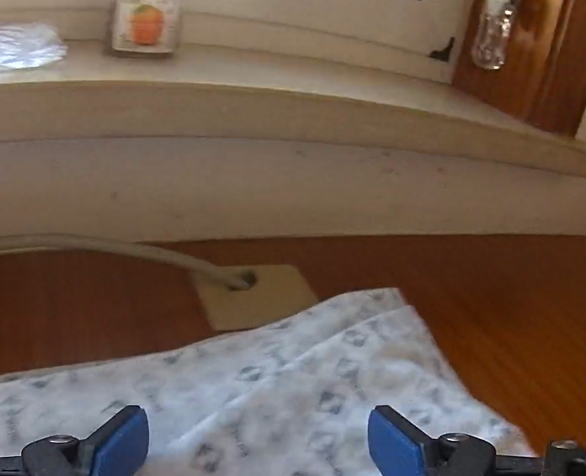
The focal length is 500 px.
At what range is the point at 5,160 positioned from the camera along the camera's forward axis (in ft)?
0.738

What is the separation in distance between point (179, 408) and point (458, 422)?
0.109 metres

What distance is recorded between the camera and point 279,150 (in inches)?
11.93

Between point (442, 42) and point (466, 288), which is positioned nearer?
point (466, 288)

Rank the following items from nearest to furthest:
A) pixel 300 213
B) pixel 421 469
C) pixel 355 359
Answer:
pixel 421 469 < pixel 355 359 < pixel 300 213

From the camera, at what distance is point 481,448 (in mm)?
89

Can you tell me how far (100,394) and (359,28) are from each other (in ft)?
1.139

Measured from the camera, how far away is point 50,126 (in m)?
0.197

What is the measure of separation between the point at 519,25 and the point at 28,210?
40.6 centimetres

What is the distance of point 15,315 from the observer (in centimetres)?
21.5

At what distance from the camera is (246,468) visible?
15.5cm

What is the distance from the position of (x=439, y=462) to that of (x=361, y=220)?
279mm

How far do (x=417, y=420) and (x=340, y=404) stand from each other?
0.103 feet

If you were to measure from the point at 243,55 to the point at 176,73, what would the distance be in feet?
0.332

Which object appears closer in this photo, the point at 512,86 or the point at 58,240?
the point at 58,240

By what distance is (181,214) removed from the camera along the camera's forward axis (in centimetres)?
29.6

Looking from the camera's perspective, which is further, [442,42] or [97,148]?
[442,42]

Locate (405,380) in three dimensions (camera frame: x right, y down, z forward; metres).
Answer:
(0.047, 0.058, 0.195)

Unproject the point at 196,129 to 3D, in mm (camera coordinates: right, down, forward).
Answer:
(-46, -53, 231)

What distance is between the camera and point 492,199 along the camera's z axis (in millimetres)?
418

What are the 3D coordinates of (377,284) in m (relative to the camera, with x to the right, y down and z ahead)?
(0.055, 0.030, 0.317)

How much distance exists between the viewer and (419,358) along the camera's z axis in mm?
211

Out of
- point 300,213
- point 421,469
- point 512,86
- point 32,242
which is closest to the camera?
point 421,469
